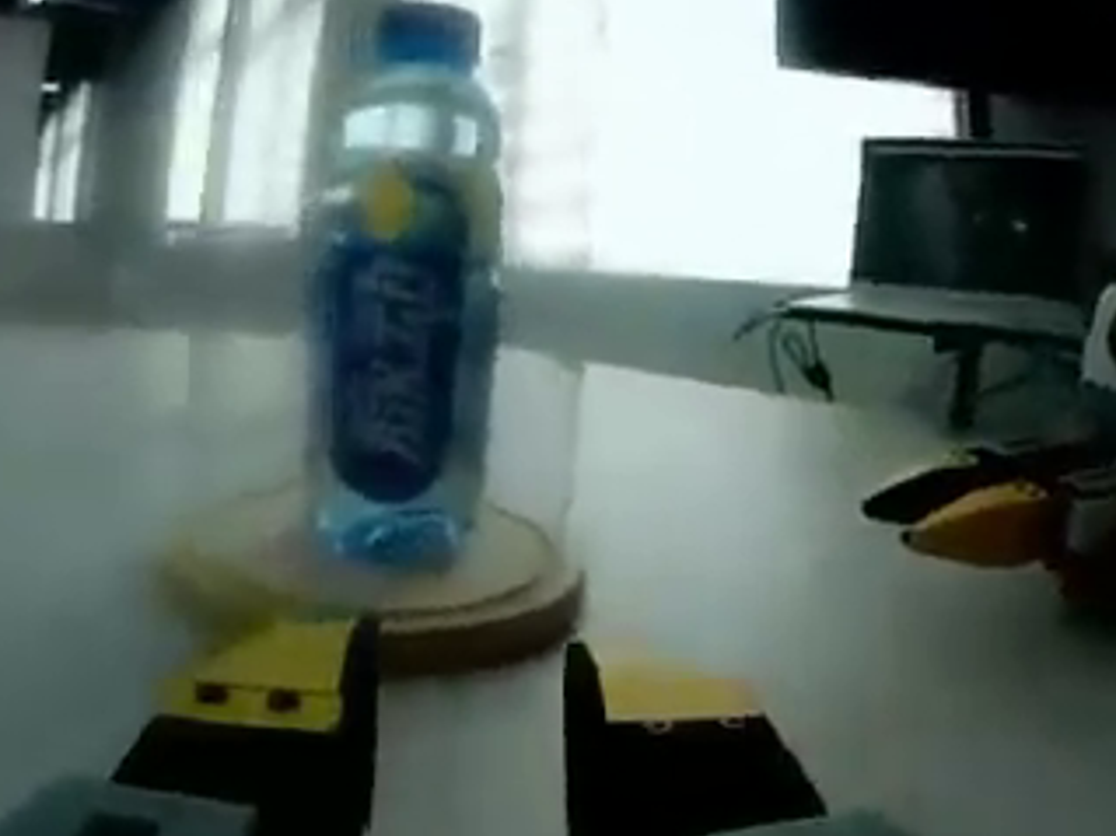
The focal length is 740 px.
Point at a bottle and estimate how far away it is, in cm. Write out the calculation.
Pixel: (404, 222)
Opposite edges: (313, 286), (498, 286)
Span in pixels = 498 - 313 = 185 px
Physical span: about 6.8 cm
Depth = focal length * physical span / span in pixels = 740 * 6.8 / 185 = 27.2 cm
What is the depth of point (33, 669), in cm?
17.4
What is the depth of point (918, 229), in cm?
96.8
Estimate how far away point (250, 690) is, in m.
0.087
